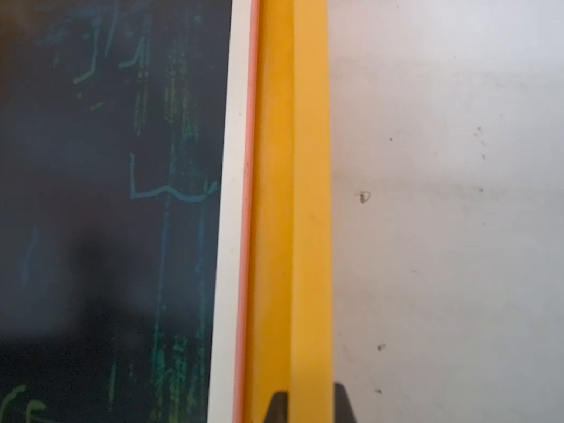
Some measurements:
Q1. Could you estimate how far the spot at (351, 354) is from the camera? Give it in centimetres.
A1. 12.7

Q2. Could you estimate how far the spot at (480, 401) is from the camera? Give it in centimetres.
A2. 11.6

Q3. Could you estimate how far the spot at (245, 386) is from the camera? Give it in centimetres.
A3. 11.9

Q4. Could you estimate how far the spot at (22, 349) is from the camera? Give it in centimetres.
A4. 13.2

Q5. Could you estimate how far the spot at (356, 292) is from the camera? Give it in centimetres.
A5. 13.1

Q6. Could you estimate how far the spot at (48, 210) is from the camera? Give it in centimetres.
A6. 13.7

